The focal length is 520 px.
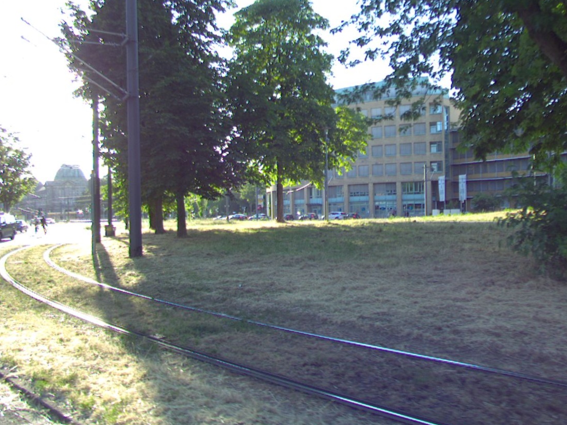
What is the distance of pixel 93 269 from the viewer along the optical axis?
1587 cm

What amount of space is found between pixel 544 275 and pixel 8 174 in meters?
75.5

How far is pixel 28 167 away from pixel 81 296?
6808 cm

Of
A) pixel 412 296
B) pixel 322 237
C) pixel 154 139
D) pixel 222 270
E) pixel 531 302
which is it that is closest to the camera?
pixel 531 302

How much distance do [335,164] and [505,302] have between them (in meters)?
29.0

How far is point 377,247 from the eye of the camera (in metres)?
14.8

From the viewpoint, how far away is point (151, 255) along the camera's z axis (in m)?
17.5

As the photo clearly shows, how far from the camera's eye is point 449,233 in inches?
666

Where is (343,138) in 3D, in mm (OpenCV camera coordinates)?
(4058, -4794, 34292)

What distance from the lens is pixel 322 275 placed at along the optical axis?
10102 mm

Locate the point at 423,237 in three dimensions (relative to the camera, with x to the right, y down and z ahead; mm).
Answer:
(4451, 774, 16148)

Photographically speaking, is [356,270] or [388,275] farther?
[356,270]

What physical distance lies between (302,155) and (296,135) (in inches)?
62.3

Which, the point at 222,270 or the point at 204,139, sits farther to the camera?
the point at 204,139

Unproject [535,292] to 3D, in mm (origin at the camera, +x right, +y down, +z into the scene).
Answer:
(3553, 1096, 7141)

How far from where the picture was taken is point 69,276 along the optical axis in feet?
46.9

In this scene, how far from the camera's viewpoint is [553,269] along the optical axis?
7819mm

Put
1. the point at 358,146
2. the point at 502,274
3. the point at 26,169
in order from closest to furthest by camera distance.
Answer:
the point at 502,274 < the point at 358,146 < the point at 26,169

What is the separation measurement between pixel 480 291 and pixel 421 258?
402 centimetres

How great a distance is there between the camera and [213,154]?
22.8 m

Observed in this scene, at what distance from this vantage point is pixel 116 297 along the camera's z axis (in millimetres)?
10102

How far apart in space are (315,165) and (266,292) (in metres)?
24.6

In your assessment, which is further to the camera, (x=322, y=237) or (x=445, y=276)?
(x=322, y=237)
